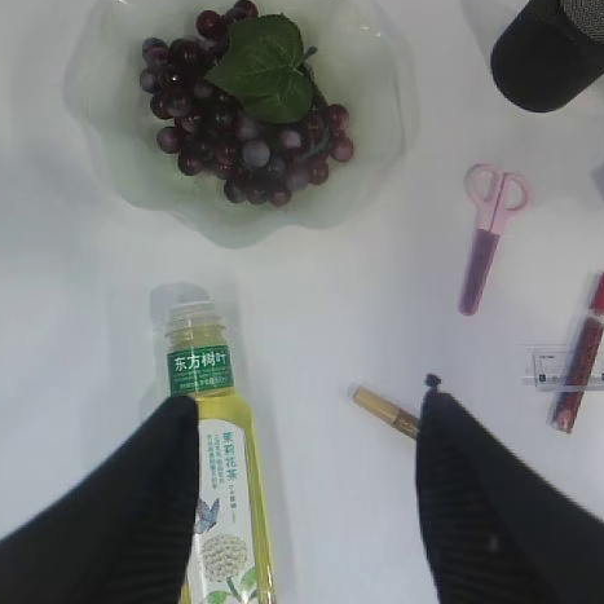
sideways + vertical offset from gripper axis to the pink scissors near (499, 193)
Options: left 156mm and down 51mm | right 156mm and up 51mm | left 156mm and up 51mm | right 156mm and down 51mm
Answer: right 156mm and down 51mm
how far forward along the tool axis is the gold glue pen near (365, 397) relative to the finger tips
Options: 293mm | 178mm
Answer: 293mm
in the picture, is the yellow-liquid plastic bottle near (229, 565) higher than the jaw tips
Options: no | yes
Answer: no
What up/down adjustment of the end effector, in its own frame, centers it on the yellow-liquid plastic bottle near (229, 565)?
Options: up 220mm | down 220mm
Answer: down 220mm
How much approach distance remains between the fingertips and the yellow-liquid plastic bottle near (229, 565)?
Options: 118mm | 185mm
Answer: 185mm
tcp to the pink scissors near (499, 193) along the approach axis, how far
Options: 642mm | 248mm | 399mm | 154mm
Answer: 399mm
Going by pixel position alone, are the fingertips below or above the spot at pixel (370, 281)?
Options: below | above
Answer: below
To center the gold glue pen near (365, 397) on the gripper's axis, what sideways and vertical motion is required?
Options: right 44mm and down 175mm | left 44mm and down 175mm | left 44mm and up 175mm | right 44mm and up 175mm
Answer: right 44mm and down 175mm
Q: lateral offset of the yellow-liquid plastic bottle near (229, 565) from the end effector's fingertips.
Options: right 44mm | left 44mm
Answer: left 44mm
